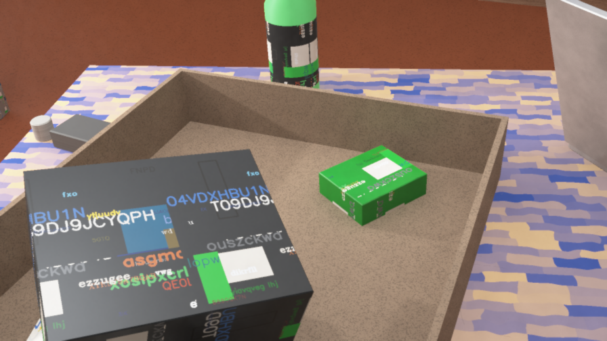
In terms of depth, which comes first from the camera: the cylinder at pixel 42,128 or the box at pixel 372,184? Answer in a sentence.
Between the cylinder at pixel 42,128 and the box at pixel 372,184, the one closer to the camera is the box.

I need to know which of the spot at 259,165 and the spot at 248,227 is farther from the camera. Answer in a sentence.
Between the spot at 248,227 and the spot at 259,165, the one that lies farther from the camera is the spot at 259,165.

Can you measure the box at pixel 372,184 to the cylinder at pixel 42,128? (Unit: mm) Answer in a sentence.
The segment joining the box at pixel 372,184 and the cylinder at pixel 42,128 has a length of 433 millimetres.

Depth comparison between the spot at 340,304 and the spot at 288,297: which is farther? Answer in a sentence.
Of the spot at 340,304 and the spot at 288,297, the more distant from the viewpoint is the spot at 340,304.

